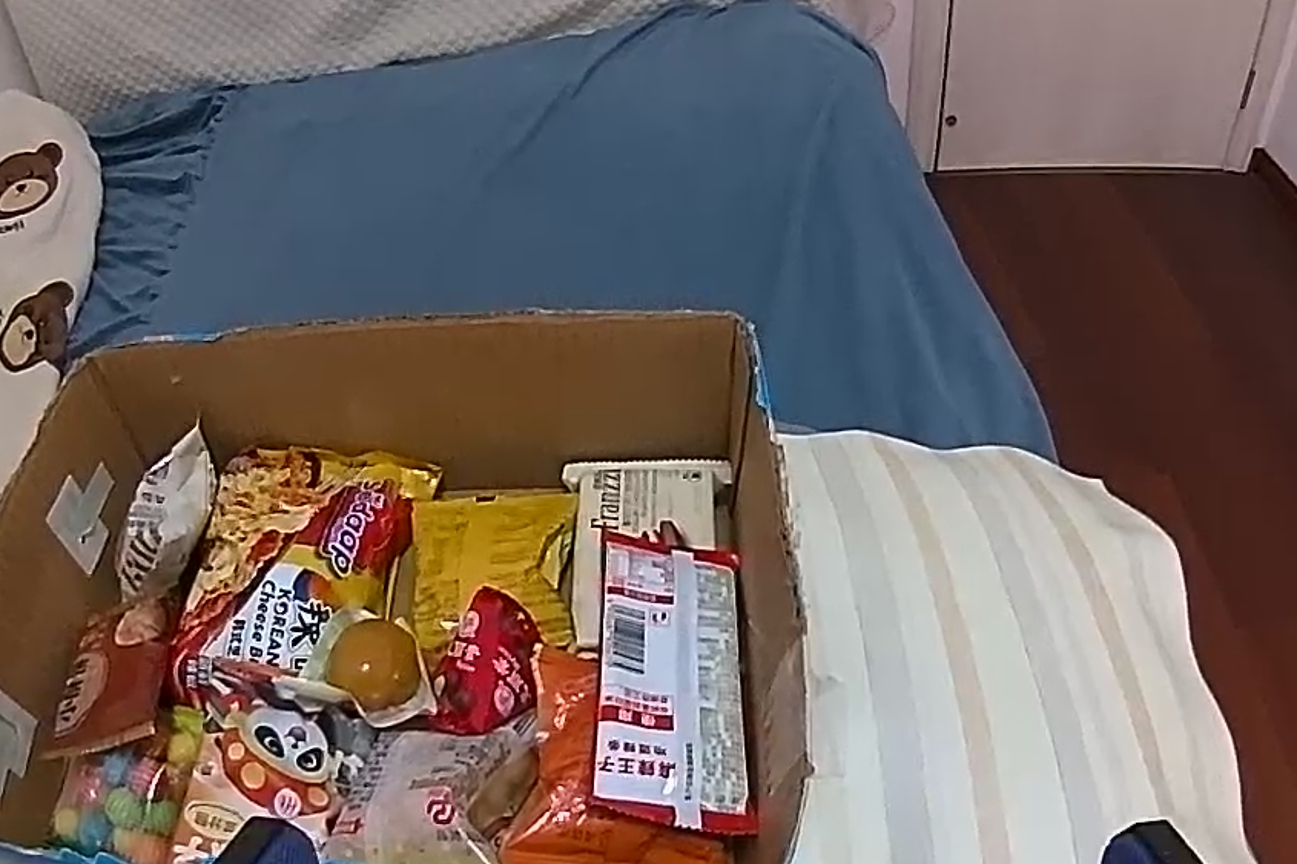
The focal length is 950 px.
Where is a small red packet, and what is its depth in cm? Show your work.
Location: (485, 666)
Edge pixels: (438, 657), (531, 665)
Span in pixels = √((531 - 438)² + (665 - 657)²) = 93 px
Actual span ≈ 3.9 cm
Distance from the camera = focal length · actual span / span in pixels = 950 · 3.9 / 93 = 39.8 cm
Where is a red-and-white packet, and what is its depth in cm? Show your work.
Location: (674, 688)
Edge pixels: (601, 680), (742, 687)
Span in pixels = √((742 - 601)² + (687 - 680)²) = 141 px
Actual span ≈ 5.5 cm
Distance from the camera = focal length · actual span / span in pixels = 950 · 5.5 / 141 = 37.1 cm
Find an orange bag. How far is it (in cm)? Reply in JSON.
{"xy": [562, 840], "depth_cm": 32.0}
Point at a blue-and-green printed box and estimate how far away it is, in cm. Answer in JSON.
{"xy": [521, 396], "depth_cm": 43.3}
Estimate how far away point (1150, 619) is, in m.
0.46
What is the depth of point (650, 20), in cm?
142.9
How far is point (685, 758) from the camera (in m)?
0.33
